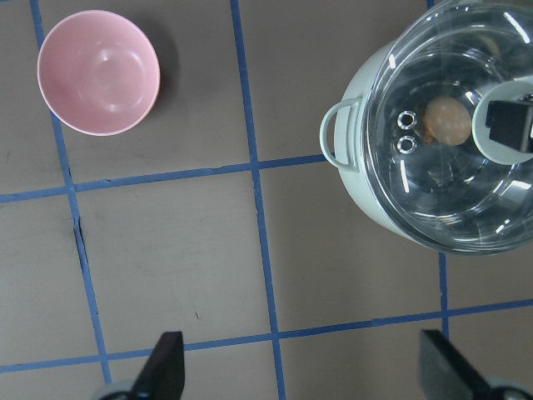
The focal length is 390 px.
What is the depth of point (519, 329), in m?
0.546
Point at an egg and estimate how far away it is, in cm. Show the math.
Pixel: (446, 118)
Opposite edges: (445, 143), (451, 97)
Span in the image = √((451 - 445)² + (143 - 97)²) = 46 px
Actual span ≈ 5.1 cm
Distance = focal length · actual span / span in the image = 390 · 5.1 / 46 = 43.2 cm
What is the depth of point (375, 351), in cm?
54.5
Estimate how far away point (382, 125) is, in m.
0.398
